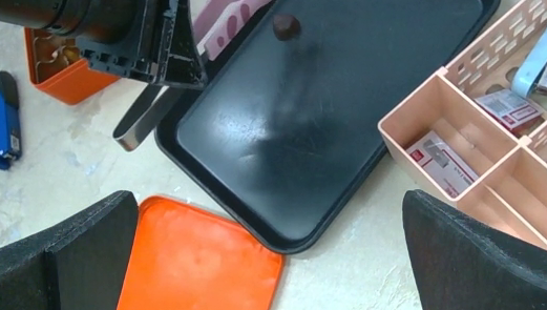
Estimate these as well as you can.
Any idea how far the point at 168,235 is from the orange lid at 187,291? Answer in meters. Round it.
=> 0.07 m
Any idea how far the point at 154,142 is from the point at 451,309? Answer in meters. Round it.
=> 0.48 m
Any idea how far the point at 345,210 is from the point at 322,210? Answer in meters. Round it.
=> 0.02 m
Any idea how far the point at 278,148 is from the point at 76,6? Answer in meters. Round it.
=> 0.25 m
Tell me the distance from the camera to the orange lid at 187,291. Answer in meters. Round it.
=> 0.47 m
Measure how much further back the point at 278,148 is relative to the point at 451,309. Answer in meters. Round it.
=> 0.37 m
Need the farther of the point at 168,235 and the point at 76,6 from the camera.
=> the point at 168,235
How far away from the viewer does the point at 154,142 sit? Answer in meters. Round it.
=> 0.55 m
